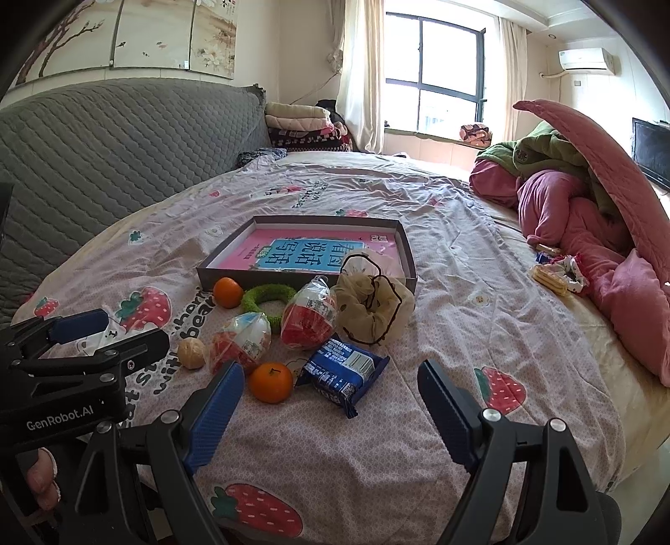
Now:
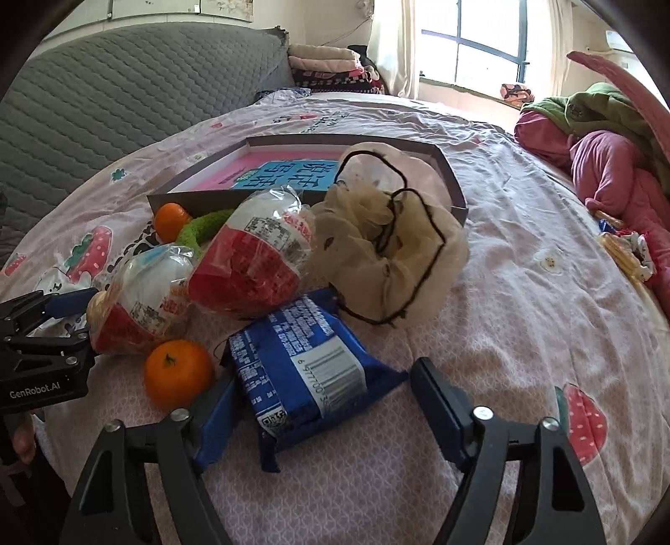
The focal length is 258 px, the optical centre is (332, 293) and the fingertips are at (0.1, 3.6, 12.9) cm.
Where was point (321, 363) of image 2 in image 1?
[354, 362]
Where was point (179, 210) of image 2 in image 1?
[234, 283]
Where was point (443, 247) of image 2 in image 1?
[400, 304]
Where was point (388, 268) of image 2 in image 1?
[374, 317]
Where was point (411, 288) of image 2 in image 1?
[386, 326]
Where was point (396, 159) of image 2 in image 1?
[374, 258]
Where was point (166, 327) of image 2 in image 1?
[261, 354]
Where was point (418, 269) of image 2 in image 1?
[389, 316]
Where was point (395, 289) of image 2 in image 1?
[378, 327]
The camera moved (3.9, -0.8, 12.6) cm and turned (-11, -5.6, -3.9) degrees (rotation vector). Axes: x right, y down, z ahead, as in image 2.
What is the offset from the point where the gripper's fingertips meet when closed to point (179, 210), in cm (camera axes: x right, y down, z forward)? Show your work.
Match in image 1: (234, 283)
Lens distortion: too large to triangulate
Depth by eye ≈ 18.2 cm
Right of the camera ≈ -12.9 cm
Down from the camera ≈ -7.0 cm
From the fingertips = (right, down, depth) - fingertips = (-12.9, -7.0, 18.2) - (0.1, 3.6, 12.9) = (-13.0, -10.6, 5.3) cm
Would the fingertips close on that exact spot? no
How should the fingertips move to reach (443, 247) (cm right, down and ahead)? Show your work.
Match in image 1: (400, 304)
Lens distortion: too large to triangulate
Depth by eye ≈ 12.1 cm
Right of the camera ≈ 5.6 cm
Down from the camera ≈ -2.3 cm
From the fingertips = (right, down, depth) - fingertips = (5.6, -2.3, 12.1) - (0.1, 3.6, 12.9) = (5.5, -5.9, -0.8) cm
Would the fingertips close on that exact spot? no
